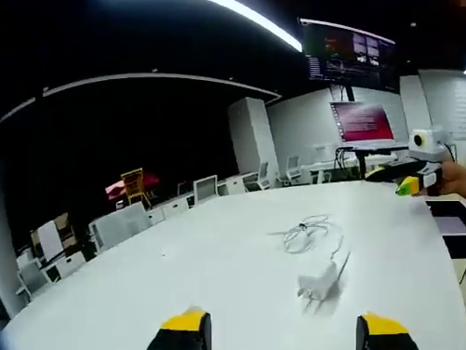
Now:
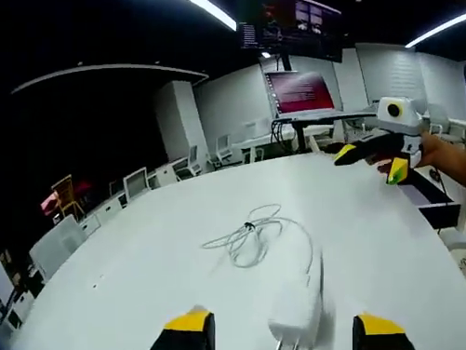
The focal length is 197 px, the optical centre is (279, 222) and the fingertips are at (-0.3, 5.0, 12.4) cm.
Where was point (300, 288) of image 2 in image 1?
[324, 258]
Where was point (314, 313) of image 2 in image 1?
[329, 273]
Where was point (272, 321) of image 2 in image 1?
[299, 275]
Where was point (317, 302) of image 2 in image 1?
[334, 269]
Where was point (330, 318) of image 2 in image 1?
[341, 286]
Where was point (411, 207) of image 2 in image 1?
[435, 229]
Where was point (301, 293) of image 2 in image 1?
[324, 262]
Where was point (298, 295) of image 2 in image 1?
[321, 263]
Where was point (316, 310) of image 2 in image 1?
[331, 273]
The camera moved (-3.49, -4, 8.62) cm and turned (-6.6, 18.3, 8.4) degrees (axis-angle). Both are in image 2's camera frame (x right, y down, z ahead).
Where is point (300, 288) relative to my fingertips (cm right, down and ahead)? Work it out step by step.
Match in image 1: (324, 258)
Lens distortion: small
Corrected for the turn = (324, 258) rotated by (6.6, -18.3, -8.4) degrees = (263, 232)
Shift in y = 232 - 288 = -56 px
Pixels from centre = 232 - 222 = 10 px
Depth = (focal length * move down - pixels from centre * move ahead) / shift = (197 * (-4) - 10 * 8.62) / (-56) = (-788 - 86.2) / (-56) = -874.2 / (-56) = 15.6 cm
Right of the camera: about 1.7 cm
Down from the camera: about 5.5 cm
From the fingertips = (right, down, depth) - fingertips = (1.7, 5.5, 15.6) - (-0.3, 5.0, 12.4) = (2.0, 0.5, 3.2) cm
Between the fingers? no
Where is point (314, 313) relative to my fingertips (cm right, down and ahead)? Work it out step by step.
Match in image 1: (329, 273)
Lens distortion: too large to triangulate
Depth: about 13.4 cm
Right of the camera: about 2.6 cm
Down from the camera: about 6.7 cm
From the fingertips = (right, down, depth) - fingertips = (2.6, 6.7, 13.4) - (-0.3, 5.0, 12.4) = (2.9, 1.7, 1.0) cm
Between the fingers? maybe
